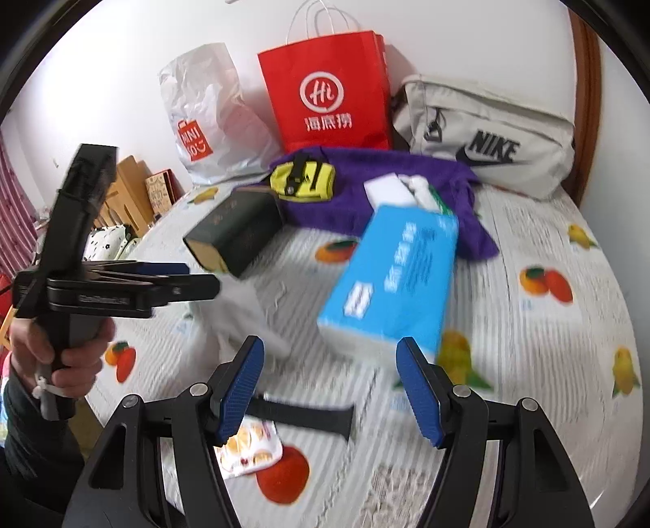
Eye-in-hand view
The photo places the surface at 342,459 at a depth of 15.1 centimetres.
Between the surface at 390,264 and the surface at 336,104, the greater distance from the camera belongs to the surface at 336,104.
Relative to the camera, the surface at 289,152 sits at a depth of 51.1 centimetres.
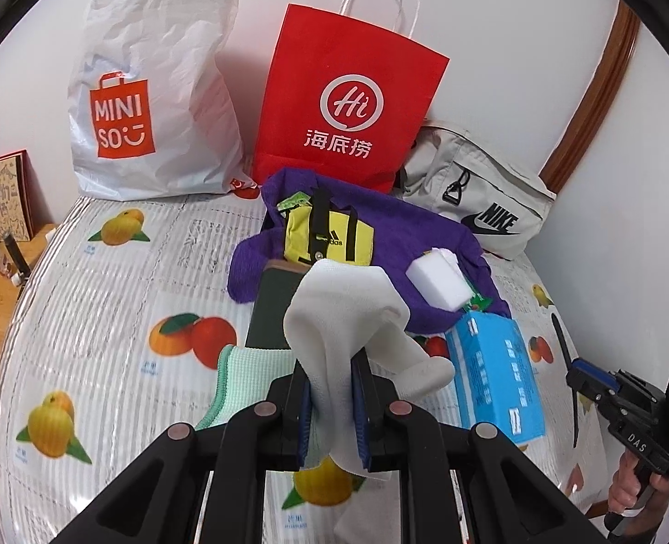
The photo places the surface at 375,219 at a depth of 43.4 centimetres.
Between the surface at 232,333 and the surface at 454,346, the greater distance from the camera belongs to the surface at 454,346.
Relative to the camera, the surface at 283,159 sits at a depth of 38.9 centimetres.
